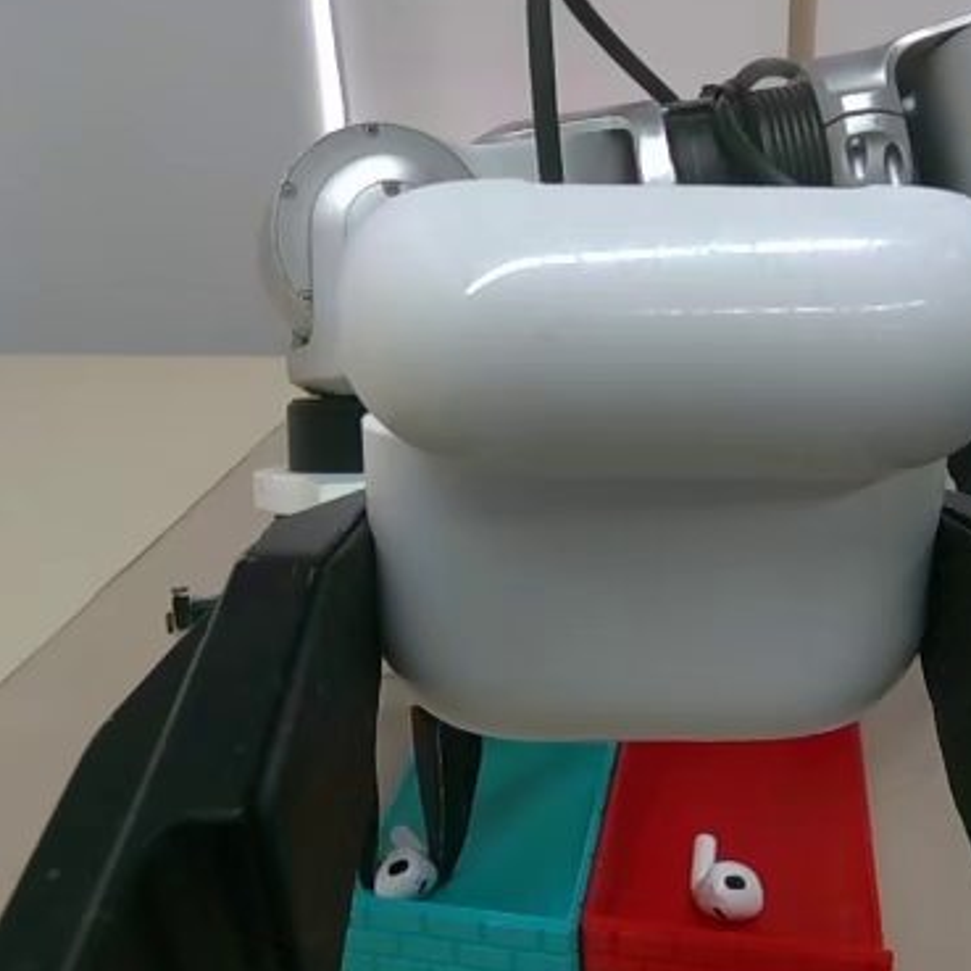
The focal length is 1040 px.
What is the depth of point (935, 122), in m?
0.268
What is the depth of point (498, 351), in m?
0.073
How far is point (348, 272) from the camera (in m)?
0.081
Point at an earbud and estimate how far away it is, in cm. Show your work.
Position in the image: (730, 896)
Edge pixels: (693, 861), (755, 914)
Size in pixels = √((755 - 693)² + (914 - 861)²) = 82 px
Actual size ≈ 2.0 cm
Depth = focal length × actual size / size in pixels = 1040 × 2.0 / 82 = 25.4 cm
